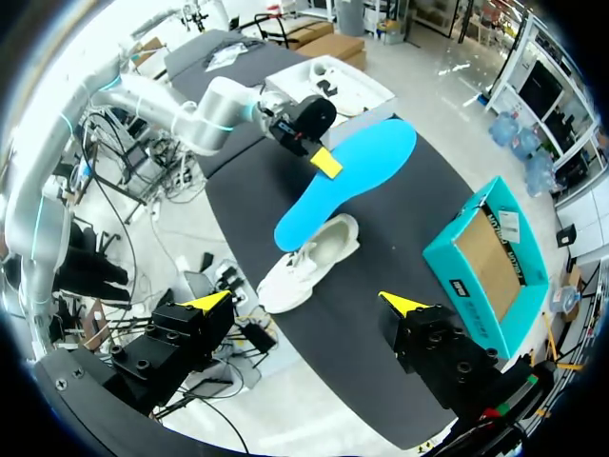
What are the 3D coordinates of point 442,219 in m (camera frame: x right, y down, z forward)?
(0.390, -0.014, 0.480)

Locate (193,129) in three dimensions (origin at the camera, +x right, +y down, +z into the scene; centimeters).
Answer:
(-22.2, -18.7, 32.2)

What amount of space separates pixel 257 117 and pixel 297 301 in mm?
400

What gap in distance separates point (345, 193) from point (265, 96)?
10.01 inches

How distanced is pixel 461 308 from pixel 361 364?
30.0 cm

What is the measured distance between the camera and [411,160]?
542mm

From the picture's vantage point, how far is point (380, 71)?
5.789 ft

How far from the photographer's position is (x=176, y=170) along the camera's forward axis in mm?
1576

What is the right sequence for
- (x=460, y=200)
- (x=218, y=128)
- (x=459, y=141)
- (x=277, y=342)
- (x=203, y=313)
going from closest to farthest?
(x=203, y=313) → (x=218, y=128) → (x=460, y=200) → (x=277, y=342) → (x=459, y=141)

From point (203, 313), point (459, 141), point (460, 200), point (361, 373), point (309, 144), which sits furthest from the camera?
point (459, 141)

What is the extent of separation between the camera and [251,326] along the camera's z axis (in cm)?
105.1

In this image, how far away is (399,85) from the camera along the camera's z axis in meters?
1.67

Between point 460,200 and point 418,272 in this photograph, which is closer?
point 418,272

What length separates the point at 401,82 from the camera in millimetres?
1683

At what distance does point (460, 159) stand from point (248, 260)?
6.114ft

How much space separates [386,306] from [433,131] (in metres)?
1.99

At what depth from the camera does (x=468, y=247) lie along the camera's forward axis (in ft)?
1.45

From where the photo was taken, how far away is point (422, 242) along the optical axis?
473mm

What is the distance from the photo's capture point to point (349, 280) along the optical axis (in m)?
0.47

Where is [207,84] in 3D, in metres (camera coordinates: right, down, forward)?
(-0.542, -0.773, 0.815)

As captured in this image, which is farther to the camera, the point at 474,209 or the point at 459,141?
the point at 459,141

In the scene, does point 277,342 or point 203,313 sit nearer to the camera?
point 203,313

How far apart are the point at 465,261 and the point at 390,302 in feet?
1.12
